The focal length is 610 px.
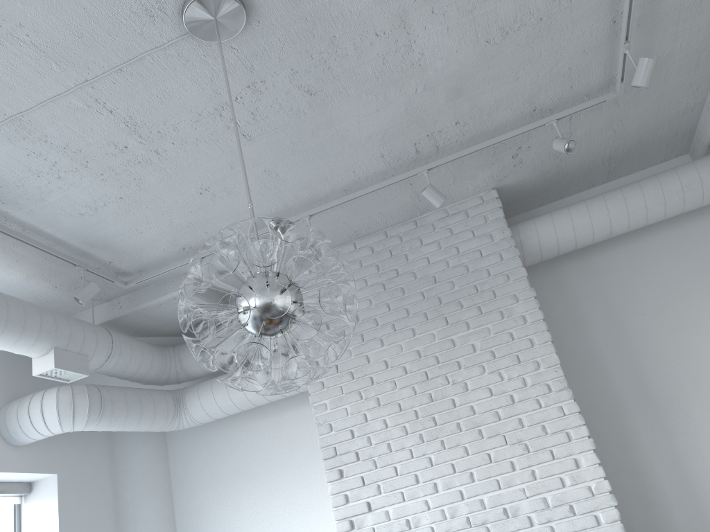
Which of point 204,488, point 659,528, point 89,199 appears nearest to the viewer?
point 89,199

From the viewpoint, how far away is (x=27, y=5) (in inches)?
87.6

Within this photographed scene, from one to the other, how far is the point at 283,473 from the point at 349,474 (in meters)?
0.95

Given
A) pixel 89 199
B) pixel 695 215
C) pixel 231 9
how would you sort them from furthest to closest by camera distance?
pixel 695 215 → pixel 89 199 → pixel 231 9

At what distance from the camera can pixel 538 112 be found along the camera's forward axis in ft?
11.8

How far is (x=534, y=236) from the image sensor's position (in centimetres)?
421

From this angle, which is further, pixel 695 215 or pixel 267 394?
pixel 695 215

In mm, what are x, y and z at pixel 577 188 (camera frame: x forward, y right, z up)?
(4618, 1669, 586)

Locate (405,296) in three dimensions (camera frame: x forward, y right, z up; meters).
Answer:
(4.26, 0.35, -0.21)

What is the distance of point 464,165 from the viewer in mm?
3941

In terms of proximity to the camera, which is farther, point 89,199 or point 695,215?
point 695,215

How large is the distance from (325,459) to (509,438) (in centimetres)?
121

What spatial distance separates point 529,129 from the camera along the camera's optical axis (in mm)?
3585

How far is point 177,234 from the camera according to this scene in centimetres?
388

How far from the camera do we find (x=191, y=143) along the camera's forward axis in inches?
123

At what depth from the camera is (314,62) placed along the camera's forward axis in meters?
2.82

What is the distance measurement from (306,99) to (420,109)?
66 centimetres

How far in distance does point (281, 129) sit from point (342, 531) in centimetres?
249

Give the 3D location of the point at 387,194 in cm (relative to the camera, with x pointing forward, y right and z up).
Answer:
(405, 22, 47)

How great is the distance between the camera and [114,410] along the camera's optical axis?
4201 millimetres

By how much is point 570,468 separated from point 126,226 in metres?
2.97

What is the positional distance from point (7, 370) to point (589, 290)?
4131mm

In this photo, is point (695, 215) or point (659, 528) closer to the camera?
point (659, 528)
